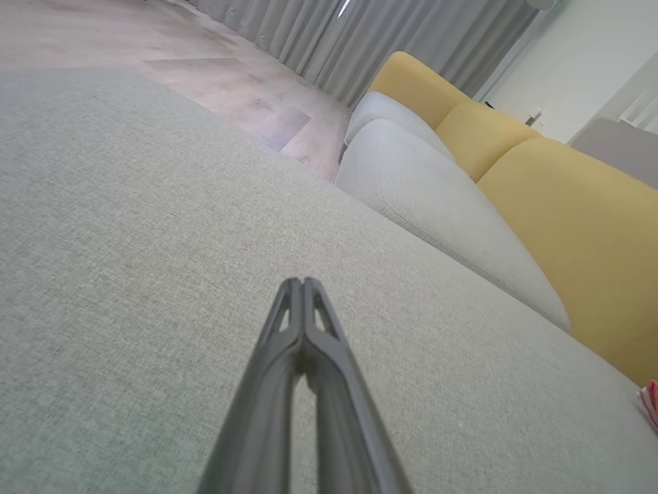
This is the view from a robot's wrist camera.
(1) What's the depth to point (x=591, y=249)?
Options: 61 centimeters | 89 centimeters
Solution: 89 centimeters
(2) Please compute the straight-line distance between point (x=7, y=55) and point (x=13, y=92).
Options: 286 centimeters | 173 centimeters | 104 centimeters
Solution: 104 centimeters
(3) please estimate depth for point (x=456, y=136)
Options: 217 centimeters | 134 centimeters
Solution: 217 centimeters
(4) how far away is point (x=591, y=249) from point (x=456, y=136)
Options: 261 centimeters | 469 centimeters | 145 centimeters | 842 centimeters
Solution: 145 centimeters
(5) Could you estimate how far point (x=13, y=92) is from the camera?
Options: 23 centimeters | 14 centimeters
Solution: 23 centimeters
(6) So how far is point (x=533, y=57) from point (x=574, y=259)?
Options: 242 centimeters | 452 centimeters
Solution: 242 centimeters
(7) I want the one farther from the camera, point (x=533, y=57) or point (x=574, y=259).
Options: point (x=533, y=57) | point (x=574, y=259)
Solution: point (x=533, y=57)
